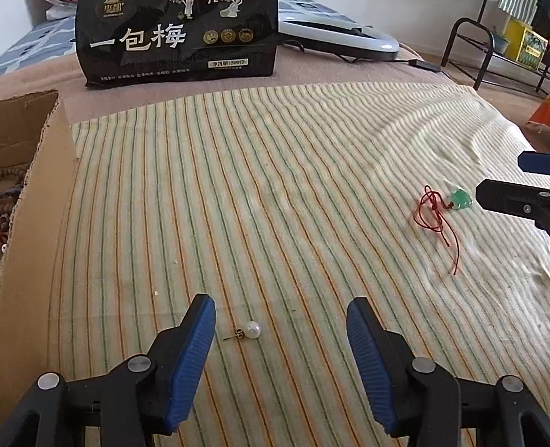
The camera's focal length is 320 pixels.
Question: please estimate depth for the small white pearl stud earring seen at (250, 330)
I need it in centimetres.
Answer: 14.6cm.

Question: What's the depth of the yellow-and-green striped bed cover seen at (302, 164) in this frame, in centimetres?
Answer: 23.7cm.

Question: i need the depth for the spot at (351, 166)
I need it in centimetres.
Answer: 24.1cm.

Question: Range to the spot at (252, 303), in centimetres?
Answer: 15.9cm.

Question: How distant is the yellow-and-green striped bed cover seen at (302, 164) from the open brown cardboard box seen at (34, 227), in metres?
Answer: 0.185m.

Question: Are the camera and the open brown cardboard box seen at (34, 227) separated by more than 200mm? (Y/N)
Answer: N.

